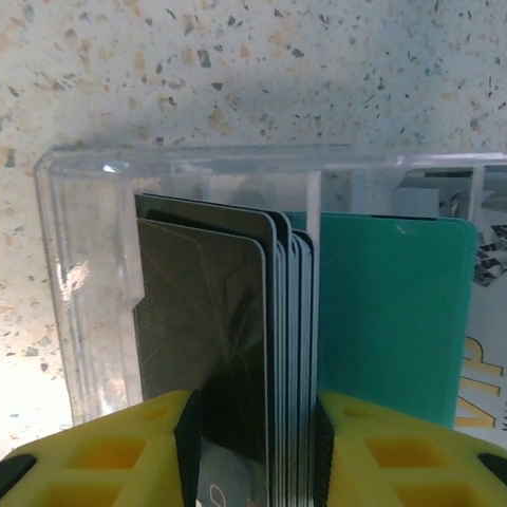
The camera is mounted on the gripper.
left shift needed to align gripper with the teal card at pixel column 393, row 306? No.
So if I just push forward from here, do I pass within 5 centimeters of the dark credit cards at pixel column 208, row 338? Yes.
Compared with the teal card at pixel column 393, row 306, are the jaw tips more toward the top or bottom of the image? Bottom.
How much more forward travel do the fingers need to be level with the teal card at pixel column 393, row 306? About 0.9 centimeters.
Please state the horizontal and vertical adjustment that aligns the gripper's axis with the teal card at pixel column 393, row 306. Right: 3.1 centimeters / up: 2.2 centimeters.
